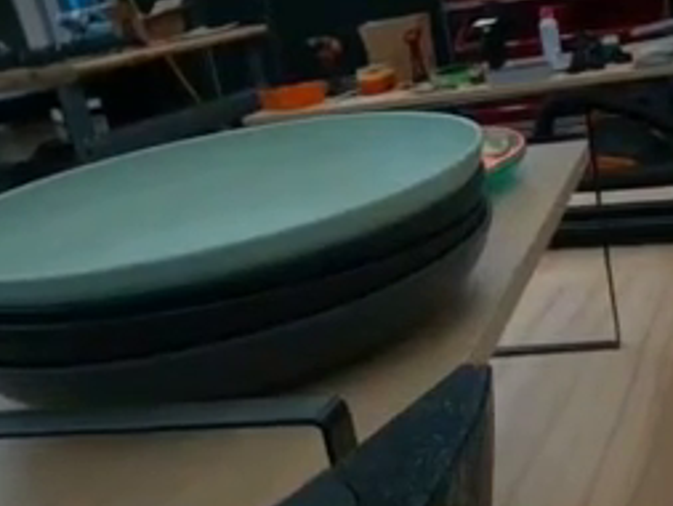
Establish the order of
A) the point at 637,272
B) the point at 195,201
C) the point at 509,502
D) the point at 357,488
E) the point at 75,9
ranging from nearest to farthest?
the point at 357,488
the point at 195,201
the point at 509,502
the point at 637,272
the point at 75,9

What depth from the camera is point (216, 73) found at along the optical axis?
4163mm

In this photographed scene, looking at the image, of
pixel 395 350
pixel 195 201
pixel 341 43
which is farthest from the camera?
pixel 341 43

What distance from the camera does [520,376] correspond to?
588mm

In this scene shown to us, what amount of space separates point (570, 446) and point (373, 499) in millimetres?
444

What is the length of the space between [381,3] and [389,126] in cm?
378.1

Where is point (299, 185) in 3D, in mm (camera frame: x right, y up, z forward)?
(-15, 31, 405)

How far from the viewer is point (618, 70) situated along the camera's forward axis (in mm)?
3017

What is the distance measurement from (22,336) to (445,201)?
0.126 m

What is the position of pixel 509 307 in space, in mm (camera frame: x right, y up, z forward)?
(67, -21, 329)

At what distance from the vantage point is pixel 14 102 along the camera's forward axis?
13.944 feet

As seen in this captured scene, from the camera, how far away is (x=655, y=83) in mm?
3022

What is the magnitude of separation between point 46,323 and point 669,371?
1.336 ft

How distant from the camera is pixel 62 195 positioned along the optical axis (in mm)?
384

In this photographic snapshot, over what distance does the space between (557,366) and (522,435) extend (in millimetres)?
90

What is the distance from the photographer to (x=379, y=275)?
0.880ft

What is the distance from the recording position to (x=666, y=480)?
428 mm

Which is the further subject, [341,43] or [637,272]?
[341,43]

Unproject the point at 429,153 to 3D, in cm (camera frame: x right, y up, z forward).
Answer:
(4.0, 4.2, 36.9)

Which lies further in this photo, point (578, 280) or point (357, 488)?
point (578, 280)

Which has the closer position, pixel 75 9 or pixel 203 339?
pixel 203 339

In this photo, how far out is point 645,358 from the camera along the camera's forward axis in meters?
0.565

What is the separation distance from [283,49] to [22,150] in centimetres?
123.6
